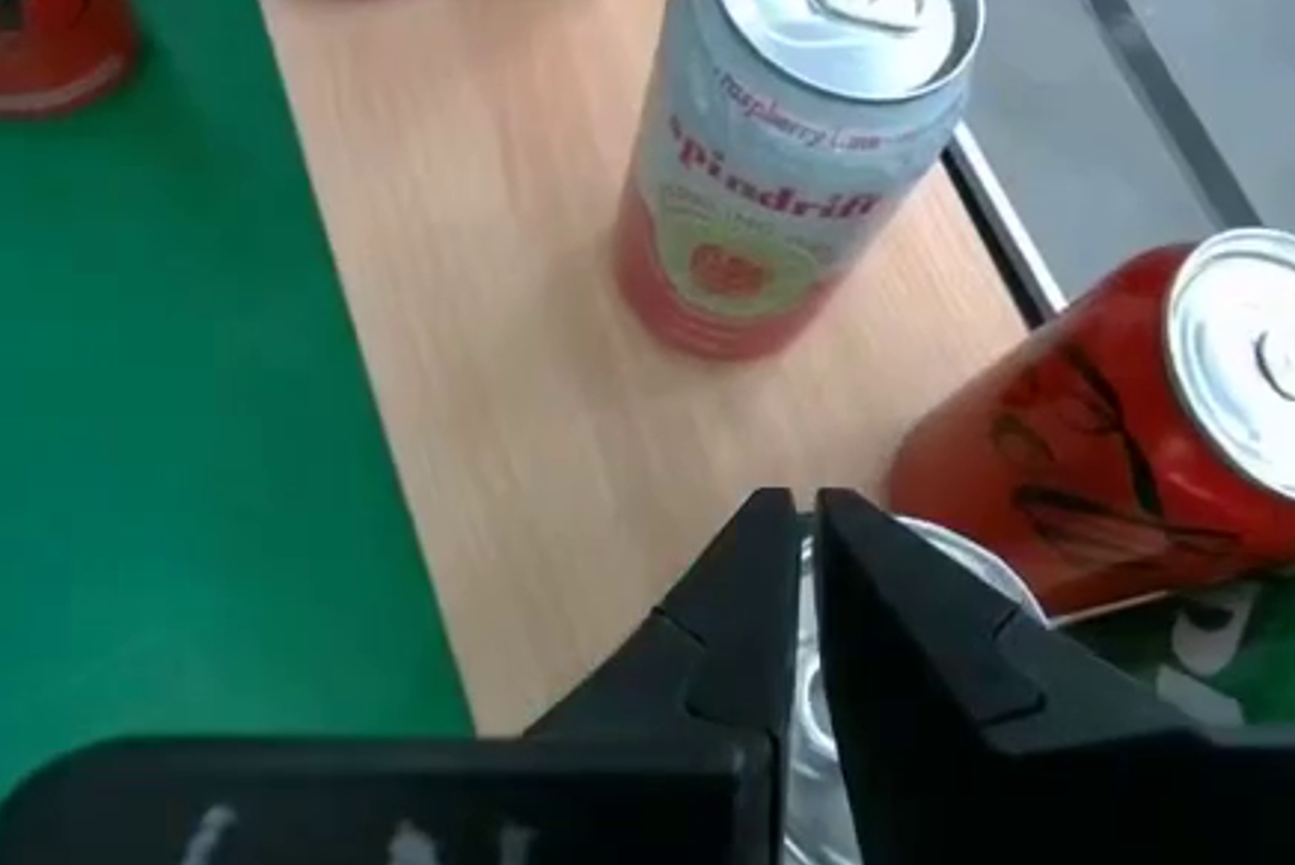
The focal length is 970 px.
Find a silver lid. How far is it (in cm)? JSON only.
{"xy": [1287, 349], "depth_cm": 17.6}
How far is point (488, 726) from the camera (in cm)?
23.6
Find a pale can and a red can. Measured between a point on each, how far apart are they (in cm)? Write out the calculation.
Pale can: pixel (818, 40), depth ~ 17.8 cm
Red can: pixel (1168, 450), depth ~ 17.1 cm
Gap in the image plane ~ 9.8 cm
Depth gap = 17.8 - 17.1 = 0.7 cm
Distance = sqrt(gap in the image plane**2 + depth gap**2) = sqrt(9.8**2 + 0.7**2) = 9.8 cm
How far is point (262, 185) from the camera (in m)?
0.316
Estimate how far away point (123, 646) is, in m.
0.260
